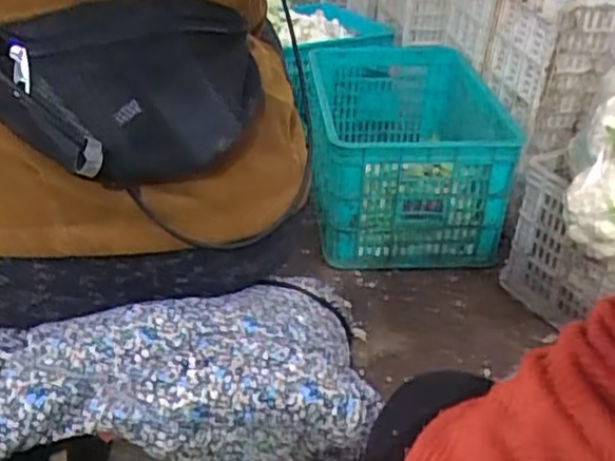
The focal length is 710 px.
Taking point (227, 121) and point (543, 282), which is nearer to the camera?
point (227, 121)

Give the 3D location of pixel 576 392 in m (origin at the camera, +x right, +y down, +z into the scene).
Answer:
(0.119, 0.072, 0.326)

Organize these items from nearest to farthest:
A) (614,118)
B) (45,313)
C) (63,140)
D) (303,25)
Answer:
(63,140) → (45,313) → (614,118) → (303,25)

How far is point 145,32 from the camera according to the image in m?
0.53

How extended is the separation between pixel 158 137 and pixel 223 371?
0.20 m

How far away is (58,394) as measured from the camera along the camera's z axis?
566 mm

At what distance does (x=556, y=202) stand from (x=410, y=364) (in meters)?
0.37

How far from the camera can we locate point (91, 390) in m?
0.57

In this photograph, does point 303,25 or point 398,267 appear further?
point 303,25

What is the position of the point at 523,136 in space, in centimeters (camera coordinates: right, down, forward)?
(39.6, -17.3, 132.4)

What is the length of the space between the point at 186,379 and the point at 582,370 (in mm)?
332

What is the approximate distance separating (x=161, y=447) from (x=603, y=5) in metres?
1.11

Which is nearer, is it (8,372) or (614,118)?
(8,372)

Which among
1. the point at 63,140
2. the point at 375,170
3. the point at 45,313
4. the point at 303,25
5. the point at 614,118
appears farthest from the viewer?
the point at 303,25

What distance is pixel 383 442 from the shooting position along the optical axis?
398 mm

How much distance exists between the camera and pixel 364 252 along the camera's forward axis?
1.42 metres

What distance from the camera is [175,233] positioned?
0.63 metres

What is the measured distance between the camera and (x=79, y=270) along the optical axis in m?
0.62

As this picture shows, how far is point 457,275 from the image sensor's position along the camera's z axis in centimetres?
141.0

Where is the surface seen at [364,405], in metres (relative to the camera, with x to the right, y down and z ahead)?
(0.046, 0.144, 0.591)

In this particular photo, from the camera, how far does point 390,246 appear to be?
141.2 cm

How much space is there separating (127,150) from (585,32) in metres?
0.99

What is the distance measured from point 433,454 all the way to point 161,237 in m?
0.36
